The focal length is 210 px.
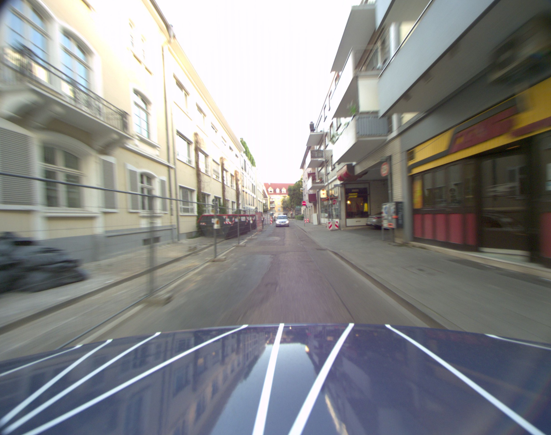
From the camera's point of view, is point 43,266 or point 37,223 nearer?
point 43,266

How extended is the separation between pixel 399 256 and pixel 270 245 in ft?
21.2

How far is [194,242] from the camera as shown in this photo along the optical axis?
1452 centimetres

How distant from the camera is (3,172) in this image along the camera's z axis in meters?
5.37

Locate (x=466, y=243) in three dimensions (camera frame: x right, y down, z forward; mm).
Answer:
(5082, 688, 5274)

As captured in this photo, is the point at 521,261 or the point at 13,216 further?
the point at 13,216

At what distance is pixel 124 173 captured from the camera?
937cm

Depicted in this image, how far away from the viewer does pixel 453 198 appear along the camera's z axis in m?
5.99

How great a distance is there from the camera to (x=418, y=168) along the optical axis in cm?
693

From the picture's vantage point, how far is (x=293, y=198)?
2484 inches

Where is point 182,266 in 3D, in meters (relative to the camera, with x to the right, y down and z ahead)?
(-3.46, 1.83, 7.79)

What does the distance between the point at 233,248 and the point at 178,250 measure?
10.2 ft

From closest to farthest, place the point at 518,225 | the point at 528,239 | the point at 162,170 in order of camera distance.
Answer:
the point at 528,239 → the point at 518,225 → the point at 162,170

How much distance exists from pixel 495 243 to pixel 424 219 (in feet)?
6.70

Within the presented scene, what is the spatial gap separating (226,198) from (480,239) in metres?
24.0

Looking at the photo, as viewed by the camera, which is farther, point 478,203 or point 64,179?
point 64,179

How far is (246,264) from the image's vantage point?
282 inches

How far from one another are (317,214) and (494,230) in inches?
855

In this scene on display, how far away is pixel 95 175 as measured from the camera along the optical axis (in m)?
7.91

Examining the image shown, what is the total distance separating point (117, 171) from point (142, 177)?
191cm

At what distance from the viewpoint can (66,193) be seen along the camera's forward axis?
7.70m

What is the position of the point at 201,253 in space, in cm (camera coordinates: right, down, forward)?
(-386, 189, 1087)

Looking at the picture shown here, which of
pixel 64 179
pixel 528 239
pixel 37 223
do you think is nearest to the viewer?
pixel 528 239
